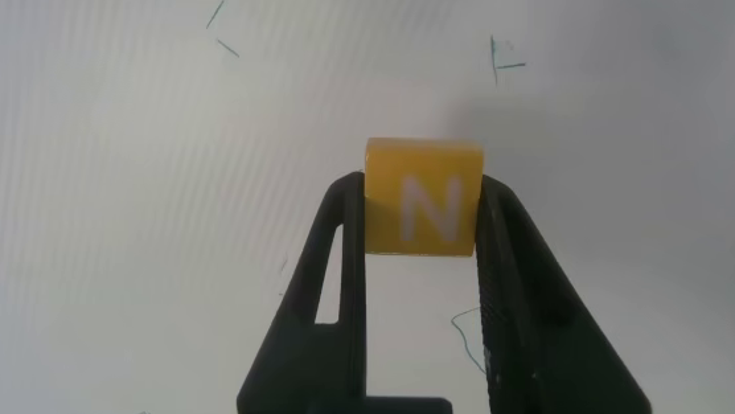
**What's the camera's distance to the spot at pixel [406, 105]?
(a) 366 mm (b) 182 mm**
(b) 182 mm

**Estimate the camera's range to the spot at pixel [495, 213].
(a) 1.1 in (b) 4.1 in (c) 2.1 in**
(b) 4.1 in

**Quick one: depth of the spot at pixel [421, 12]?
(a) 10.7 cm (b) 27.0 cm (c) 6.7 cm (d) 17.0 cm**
(d) 17.0 cm

